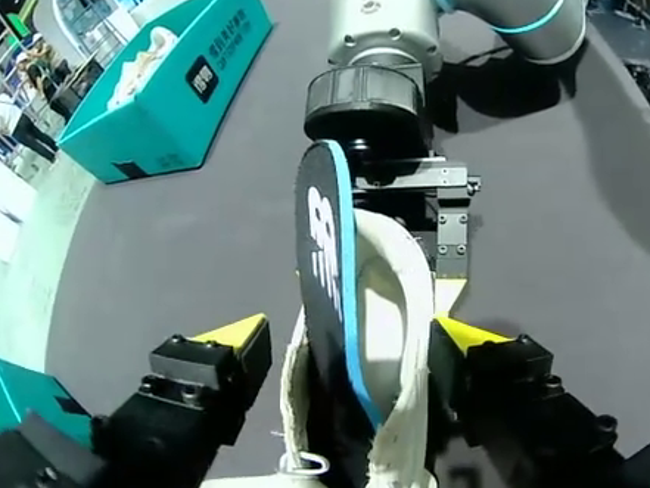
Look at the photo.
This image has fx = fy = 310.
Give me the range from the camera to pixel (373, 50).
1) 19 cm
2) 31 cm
1) 19 cm

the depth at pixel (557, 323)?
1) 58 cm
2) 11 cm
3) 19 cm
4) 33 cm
3) 19 cm

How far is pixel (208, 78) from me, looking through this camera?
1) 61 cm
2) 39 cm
2) 39 cm

